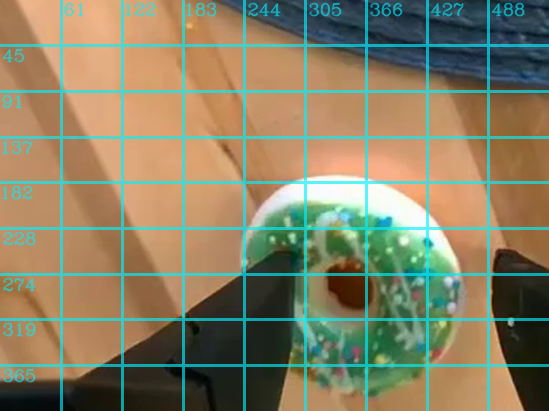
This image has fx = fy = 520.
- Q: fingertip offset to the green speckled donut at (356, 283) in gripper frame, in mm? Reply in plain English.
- That's 10 millimeters to the left, 2 millimeters down and 2 millimeters back.
